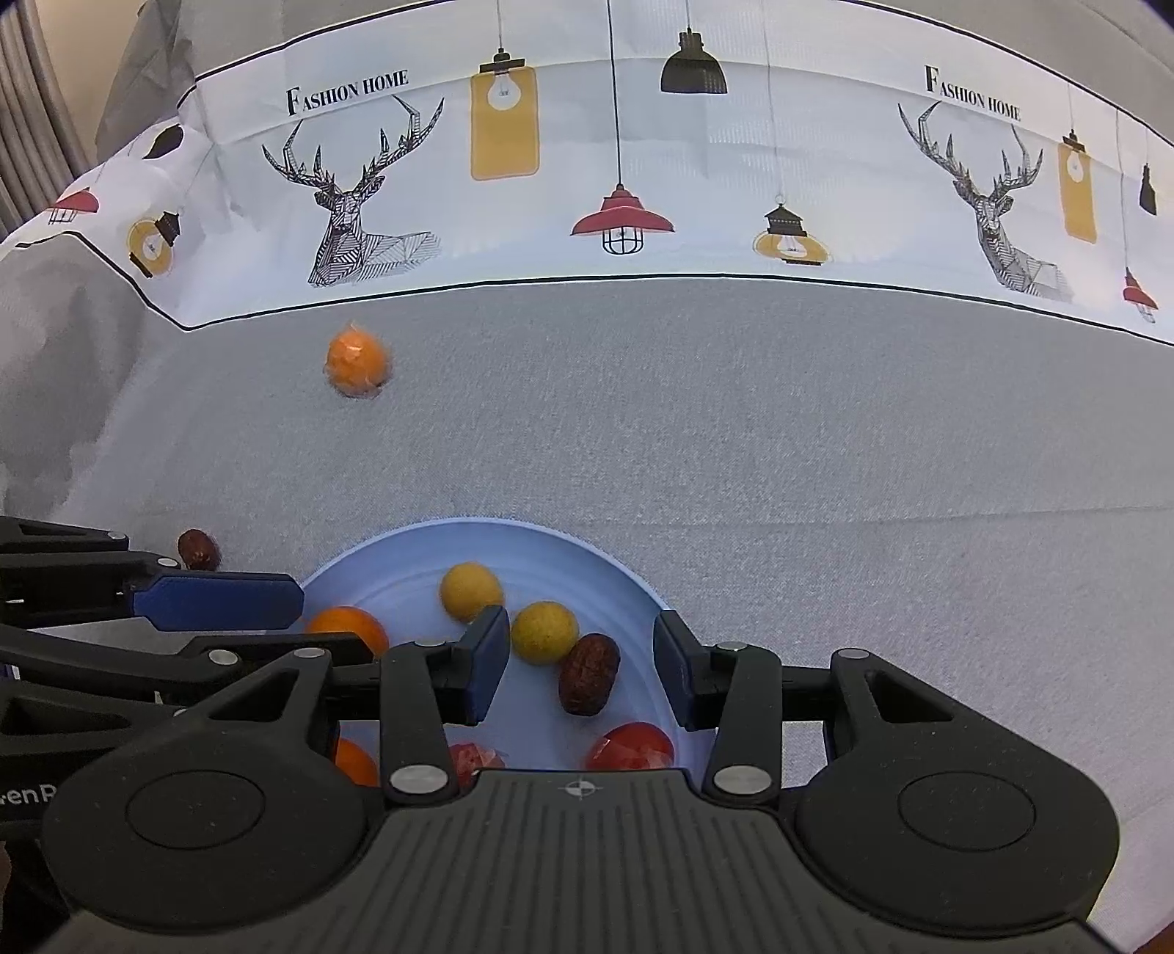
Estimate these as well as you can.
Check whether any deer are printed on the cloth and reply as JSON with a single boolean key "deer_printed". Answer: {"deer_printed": true}
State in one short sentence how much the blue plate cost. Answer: The photo doesn't show what the plate cost, so I can't tell.
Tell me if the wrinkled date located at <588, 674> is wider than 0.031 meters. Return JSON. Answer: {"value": false}
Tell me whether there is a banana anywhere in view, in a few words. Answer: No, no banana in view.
